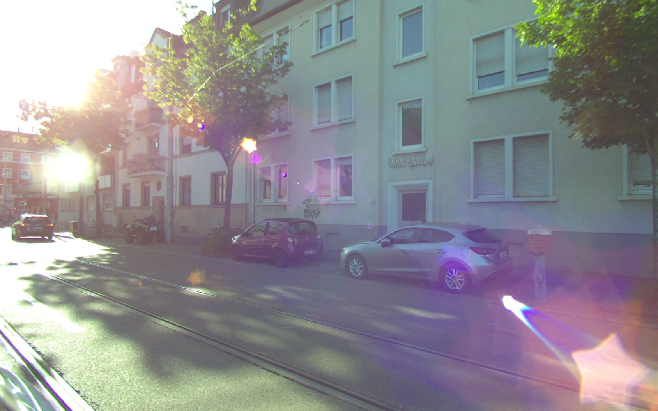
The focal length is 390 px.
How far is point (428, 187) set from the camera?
1300 centimetres

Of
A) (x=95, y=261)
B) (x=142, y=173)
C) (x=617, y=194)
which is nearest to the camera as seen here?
(x=617, y=194)

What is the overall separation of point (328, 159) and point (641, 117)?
10.6 m

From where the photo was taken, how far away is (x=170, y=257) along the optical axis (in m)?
15.4

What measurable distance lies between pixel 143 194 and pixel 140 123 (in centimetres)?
491

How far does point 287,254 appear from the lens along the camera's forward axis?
11792 millimetres

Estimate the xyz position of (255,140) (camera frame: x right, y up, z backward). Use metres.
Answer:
(-2.95, 2.56, -15.85)

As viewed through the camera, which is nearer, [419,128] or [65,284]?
[65,284]

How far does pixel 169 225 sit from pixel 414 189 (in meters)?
13.8

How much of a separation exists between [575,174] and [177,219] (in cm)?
2150

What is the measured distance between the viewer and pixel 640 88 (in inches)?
240

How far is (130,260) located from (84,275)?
3644 mm

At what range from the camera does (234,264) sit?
13.2m

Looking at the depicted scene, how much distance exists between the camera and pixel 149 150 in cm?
2787

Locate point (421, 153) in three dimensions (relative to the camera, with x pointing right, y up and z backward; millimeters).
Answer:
(3155, 1709, -13137)

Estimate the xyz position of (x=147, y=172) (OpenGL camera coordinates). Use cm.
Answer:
(-1167, 206, -2546)

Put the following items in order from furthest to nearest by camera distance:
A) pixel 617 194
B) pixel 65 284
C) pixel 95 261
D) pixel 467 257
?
pixel 95 261 > pixel 617 194 > pixel 65 284 > pixel 467 257

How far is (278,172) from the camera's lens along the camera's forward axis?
1820 centimetres

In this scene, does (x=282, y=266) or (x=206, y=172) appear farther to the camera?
(x=206, y=172)

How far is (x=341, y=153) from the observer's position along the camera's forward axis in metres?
15.3

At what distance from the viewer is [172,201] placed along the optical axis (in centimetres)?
2117

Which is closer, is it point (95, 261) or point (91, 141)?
point (95, 261)

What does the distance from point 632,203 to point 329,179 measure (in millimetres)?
10018
